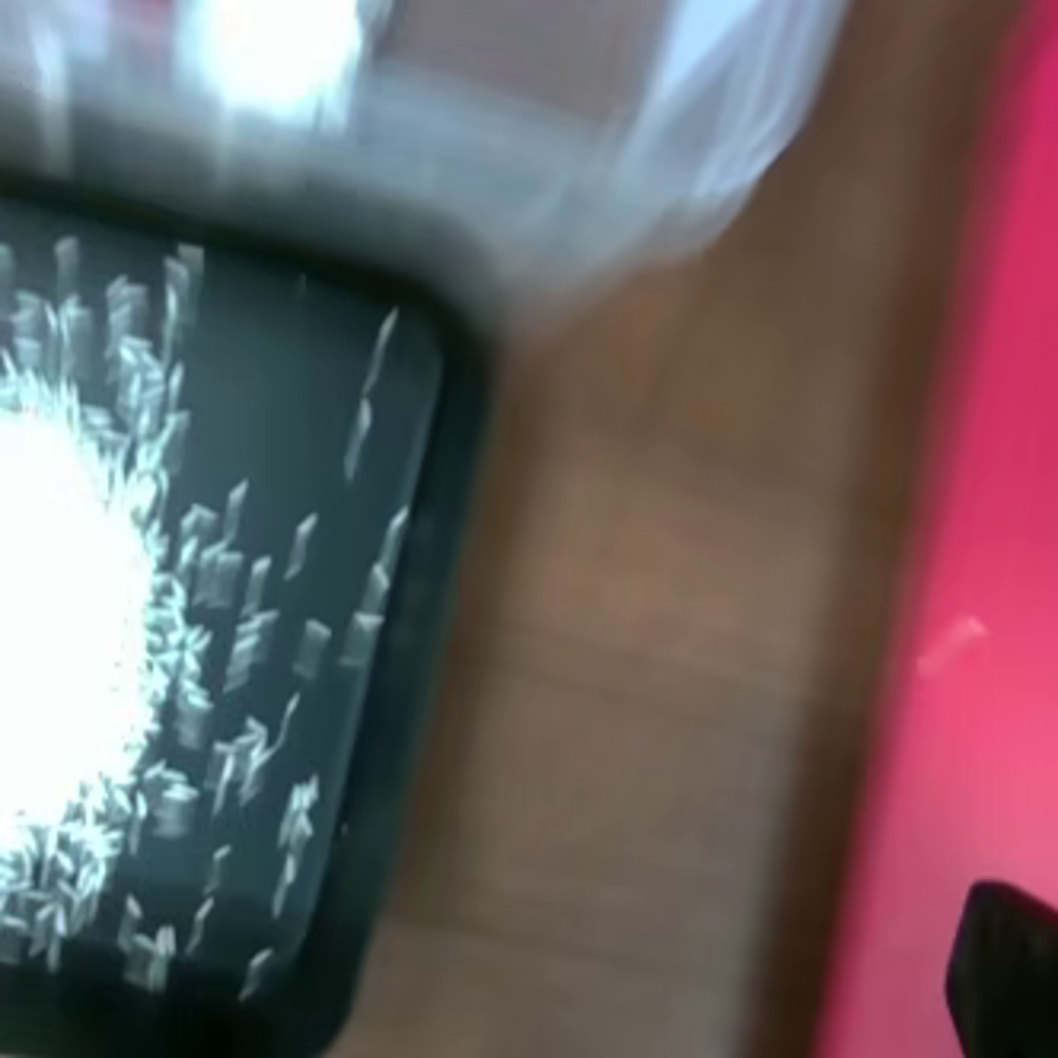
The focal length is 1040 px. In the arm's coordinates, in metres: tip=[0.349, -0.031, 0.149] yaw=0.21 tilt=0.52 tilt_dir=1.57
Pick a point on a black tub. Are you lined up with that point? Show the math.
Black tub: pixel (415, 635)
Where the gripper would land: (378, 741)
Error right in the picture ≈ 0.009 m
Error up in the picture ≈ 0.026 m
Picture right, in the arm's axes = (cos(yaw), sin(yaw)) = (cos(0.21), sin(0.21)) = (0.978, 0.208)
Picture up, in the arm's axes = (-sin(yaw), cos(yaw)) = (-0.208, 0.978)
Move = error right × picture right + error up × picture up = 0.009 × (0.978, 0.208) + 0.026 × (-0.208, 0.978) = (0.003, 0.027) m
New position = tip + move = (0.349, -0.031) + (0.003, 0.027) = (0.352, -0.004) m
Distance to move = √(0.003² + 0.027²) = 0.027 m
Lined up (within 0.02 m)? 0.027 ≥ 0.02, so no
